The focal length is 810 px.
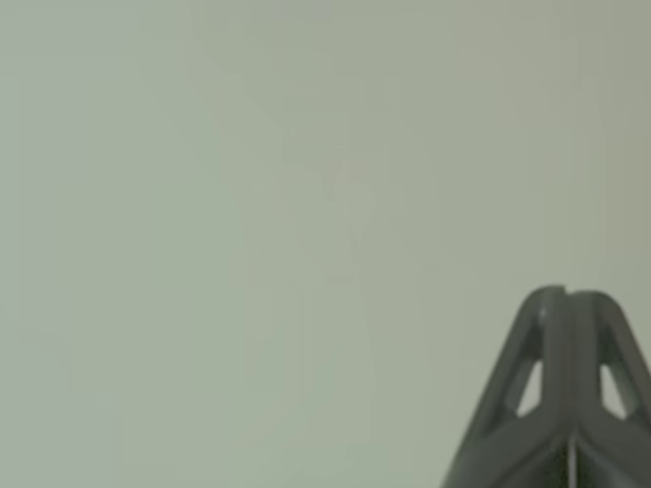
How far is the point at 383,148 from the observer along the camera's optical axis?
657 millimetres

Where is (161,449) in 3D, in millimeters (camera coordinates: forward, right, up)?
(835, -150, -198)

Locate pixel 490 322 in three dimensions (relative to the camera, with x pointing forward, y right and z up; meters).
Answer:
(0.716, 0.146, -0.072)

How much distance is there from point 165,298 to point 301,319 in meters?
0.115

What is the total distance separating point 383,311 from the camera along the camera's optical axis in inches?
28.68

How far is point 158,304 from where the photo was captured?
2.469 ft

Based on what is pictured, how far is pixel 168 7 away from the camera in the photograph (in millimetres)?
631

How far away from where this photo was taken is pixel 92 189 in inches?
27.86

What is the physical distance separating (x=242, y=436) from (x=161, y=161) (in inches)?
11.12

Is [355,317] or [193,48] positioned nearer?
[193,48]

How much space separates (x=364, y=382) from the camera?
76.8 centimetres

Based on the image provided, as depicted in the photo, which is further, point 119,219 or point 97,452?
point 97,452

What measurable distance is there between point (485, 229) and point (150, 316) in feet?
0.985

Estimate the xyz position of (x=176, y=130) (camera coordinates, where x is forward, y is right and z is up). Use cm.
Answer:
(67.5, -11.0, 8.7)

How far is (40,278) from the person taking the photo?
29.74 inches

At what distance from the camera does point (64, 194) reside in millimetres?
714

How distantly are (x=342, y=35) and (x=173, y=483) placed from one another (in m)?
0.487

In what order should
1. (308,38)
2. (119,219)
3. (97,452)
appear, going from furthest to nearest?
(97,452)
(119,219)
(308,38)

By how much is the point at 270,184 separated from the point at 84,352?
0.241m

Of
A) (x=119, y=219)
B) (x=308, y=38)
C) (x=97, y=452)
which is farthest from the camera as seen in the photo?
(x=97, y=452)

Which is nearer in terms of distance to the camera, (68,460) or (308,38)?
(308,38)

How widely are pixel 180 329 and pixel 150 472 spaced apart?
7.05 inches

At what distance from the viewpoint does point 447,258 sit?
0.695m
